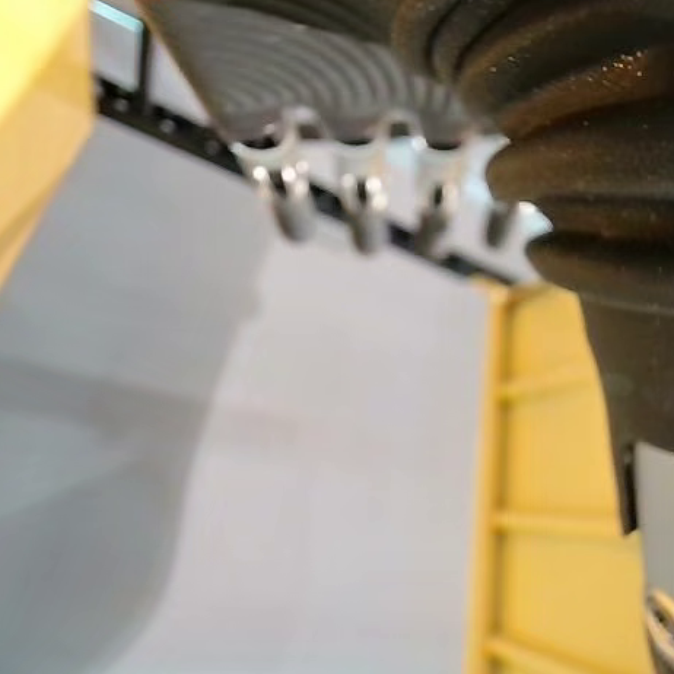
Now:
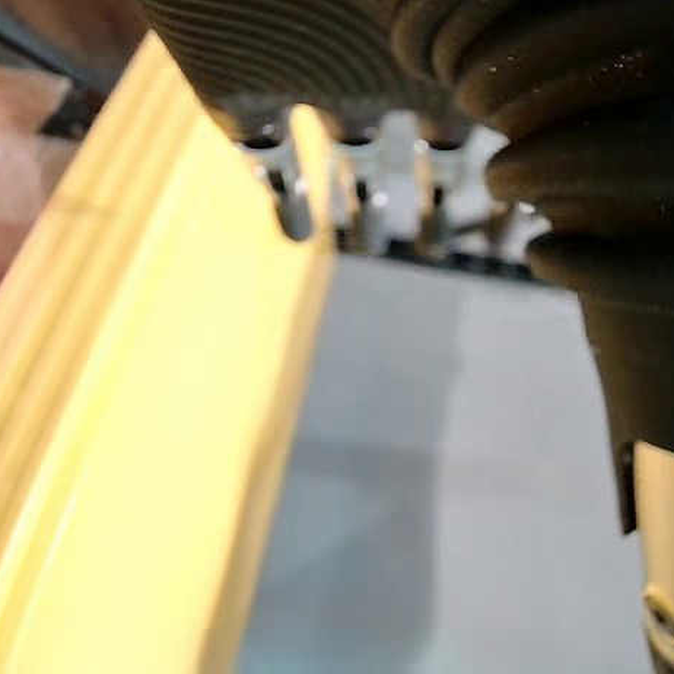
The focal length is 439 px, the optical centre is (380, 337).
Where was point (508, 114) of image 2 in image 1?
on the gripper
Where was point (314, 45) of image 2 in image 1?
on the gripper
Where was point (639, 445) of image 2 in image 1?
on the gripper
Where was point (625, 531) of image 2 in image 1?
on the gripper
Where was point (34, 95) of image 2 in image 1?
out of view
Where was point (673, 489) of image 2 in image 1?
on the gripper
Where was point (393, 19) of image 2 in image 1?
on the gripper
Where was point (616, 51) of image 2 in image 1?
on the gripper
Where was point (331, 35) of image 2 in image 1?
on the gripper
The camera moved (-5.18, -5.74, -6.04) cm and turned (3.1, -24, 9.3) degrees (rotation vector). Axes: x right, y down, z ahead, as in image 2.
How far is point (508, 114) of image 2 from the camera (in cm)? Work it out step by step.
Match in image 1: it moves with the camera, so can't triangulate
Depth ≈ 6.1 cm
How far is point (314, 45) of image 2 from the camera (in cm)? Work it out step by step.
Match in image 1: it moves with the camera, so can't triangulate
Depth ≈ 7.4 cm
